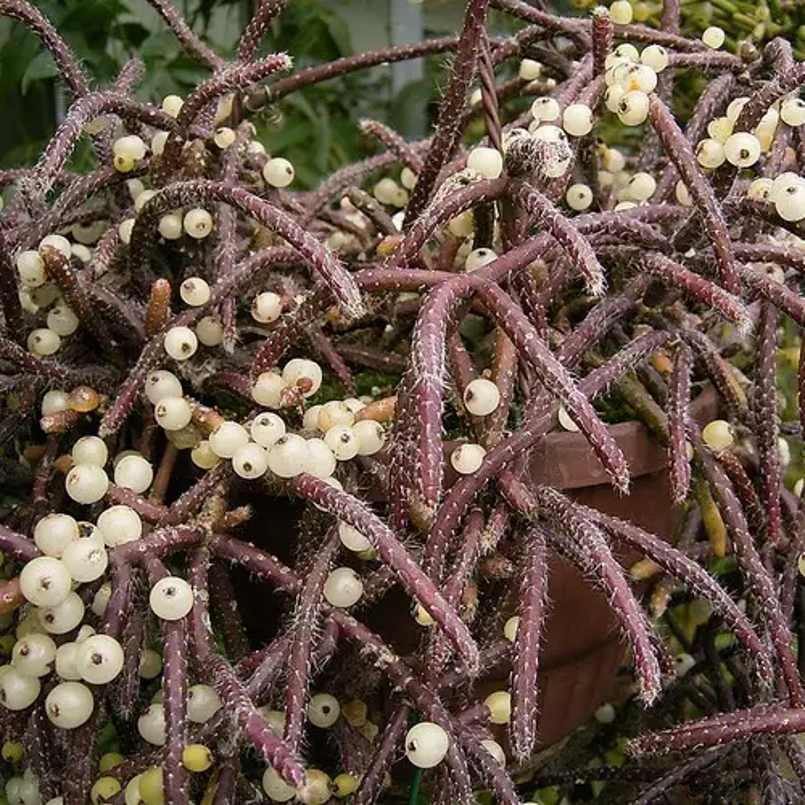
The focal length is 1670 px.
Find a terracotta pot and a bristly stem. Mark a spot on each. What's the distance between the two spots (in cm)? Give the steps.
Terracotta pot: pixel (570, 593), depth ≈ 38.1 cm
Bristly stem: pixel (768, 422), depth ≈ 37.3 cm
Difference across the image ≈ 5.8 cm
Depth difference = 38.1 − 37.3 = 0.8 cm
Distance = √(difference across the image² + depth difference²) = √(5.8² + 0.8²) = 5.9 cm
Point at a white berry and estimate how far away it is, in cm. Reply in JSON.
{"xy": [45, 582], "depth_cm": 31.0}
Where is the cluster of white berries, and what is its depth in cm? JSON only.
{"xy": [268, 425], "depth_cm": 33.2}
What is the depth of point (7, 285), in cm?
36.2
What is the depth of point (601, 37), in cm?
37.0
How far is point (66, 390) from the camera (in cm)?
36.9
